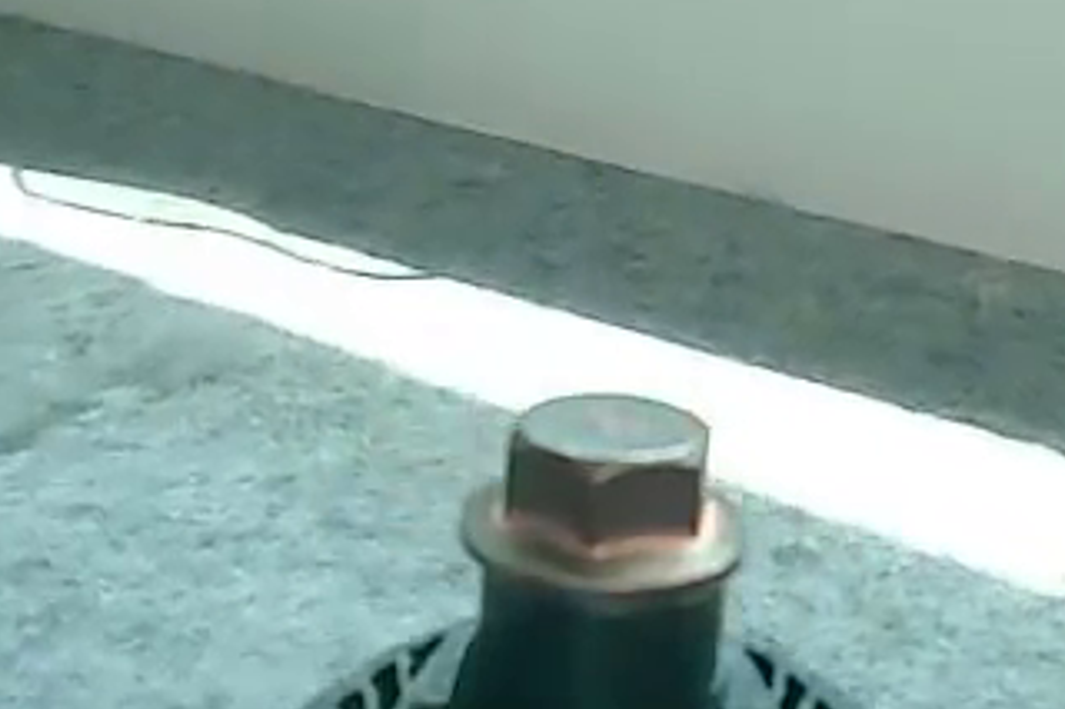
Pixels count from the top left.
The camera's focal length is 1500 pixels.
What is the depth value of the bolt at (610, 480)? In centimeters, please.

Around 10.5 cm.

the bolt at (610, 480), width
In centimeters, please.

Around 1.4 cm.

